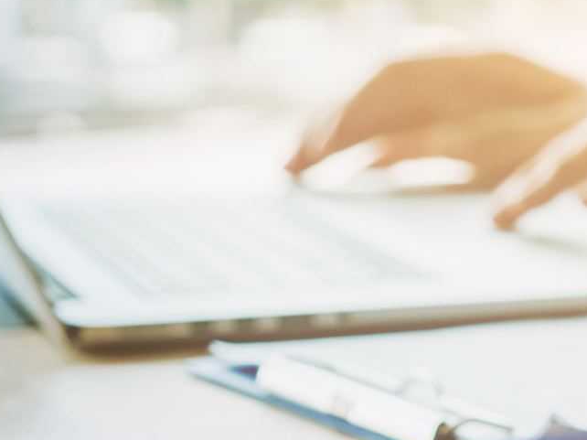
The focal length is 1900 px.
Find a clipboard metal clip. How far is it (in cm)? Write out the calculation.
Position in the image: (375, 400)
Endpoints: (257, 370), (512, 431)
Apparent size = sqrt((512 - 257)**2 + (431 - 370)**2) = 262 px
Actual size ~ 7.5 cm
Depth = focal length * actual size / apparent size = 1900 * 7.5 / 262 = 54.4 cm
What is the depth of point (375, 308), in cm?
68.0
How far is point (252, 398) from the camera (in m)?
0.59
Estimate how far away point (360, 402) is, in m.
0.54
